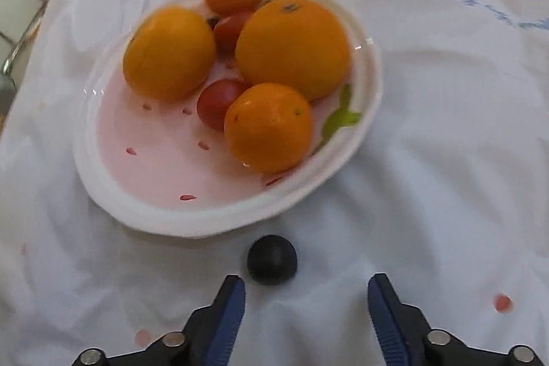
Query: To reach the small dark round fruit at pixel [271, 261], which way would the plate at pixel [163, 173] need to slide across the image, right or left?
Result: right
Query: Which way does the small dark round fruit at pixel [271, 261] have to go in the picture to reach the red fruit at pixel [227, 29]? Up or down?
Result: up
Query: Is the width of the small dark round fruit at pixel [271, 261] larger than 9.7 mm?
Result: yes
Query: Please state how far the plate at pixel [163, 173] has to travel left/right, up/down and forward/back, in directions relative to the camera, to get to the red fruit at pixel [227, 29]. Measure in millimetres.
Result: 34 mm right, 94 mm up, 2 mm forward
